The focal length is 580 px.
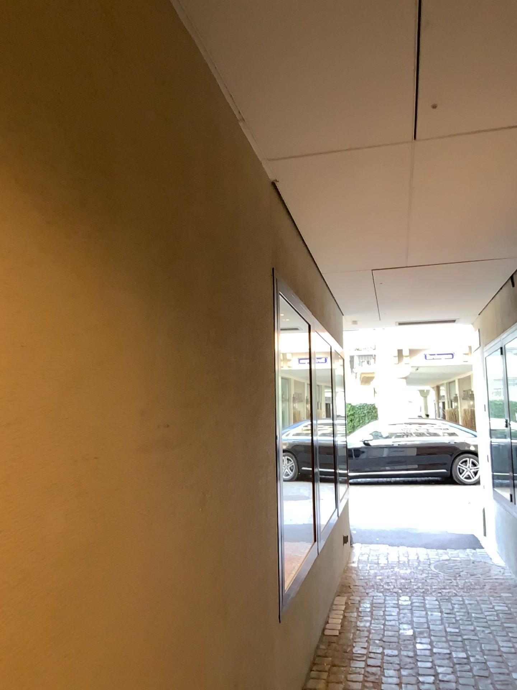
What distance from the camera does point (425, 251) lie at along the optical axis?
4.01 metres

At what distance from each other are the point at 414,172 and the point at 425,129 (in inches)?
16.0

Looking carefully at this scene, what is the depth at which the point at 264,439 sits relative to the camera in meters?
2.42

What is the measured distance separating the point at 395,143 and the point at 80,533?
6.55 ft

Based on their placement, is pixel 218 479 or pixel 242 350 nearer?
pixel 218 479

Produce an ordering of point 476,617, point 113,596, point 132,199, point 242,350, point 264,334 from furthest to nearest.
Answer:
point 476,617
point 264,334
point 242,350
point 132,199
point 113,596

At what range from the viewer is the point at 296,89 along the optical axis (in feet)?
6.53

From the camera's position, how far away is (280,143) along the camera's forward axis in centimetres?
239

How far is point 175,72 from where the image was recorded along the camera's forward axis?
1.61 m

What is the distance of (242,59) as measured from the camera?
1.83m

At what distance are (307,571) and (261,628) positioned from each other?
50.1 inches

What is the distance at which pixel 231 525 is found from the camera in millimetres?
1951

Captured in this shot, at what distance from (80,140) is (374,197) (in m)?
2.12

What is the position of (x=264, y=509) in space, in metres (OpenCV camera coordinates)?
(0.02, 0.67, 2.35)

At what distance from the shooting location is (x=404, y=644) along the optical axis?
3715mm

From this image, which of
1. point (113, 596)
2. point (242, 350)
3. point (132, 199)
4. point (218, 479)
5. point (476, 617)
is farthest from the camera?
point (476, 617)

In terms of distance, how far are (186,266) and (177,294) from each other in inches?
4.1

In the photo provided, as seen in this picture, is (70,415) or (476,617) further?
(476,617)

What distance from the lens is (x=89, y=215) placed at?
1.12m

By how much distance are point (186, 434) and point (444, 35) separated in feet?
4.55

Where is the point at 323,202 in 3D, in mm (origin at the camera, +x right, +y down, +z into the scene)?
(335, -743, 3057)

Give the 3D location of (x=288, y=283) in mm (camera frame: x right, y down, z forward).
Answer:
(163, -342, 3301)

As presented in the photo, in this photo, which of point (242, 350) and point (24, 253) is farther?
point (242, 350)
